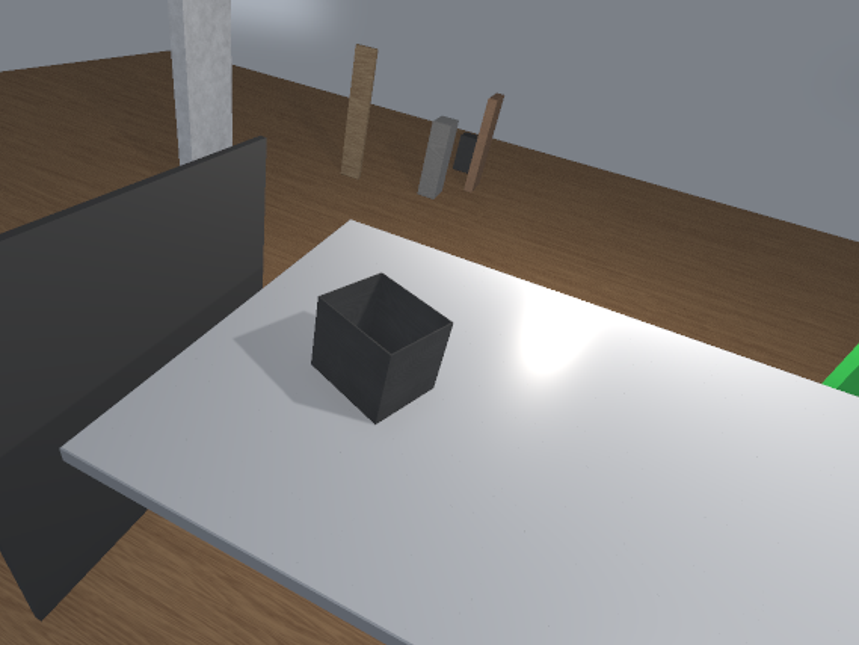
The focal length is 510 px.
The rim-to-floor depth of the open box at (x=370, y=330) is 5.6 in.
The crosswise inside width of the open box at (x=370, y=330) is 5.3 in.
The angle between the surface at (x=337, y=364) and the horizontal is 90°.
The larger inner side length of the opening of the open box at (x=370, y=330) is 6.3 in.
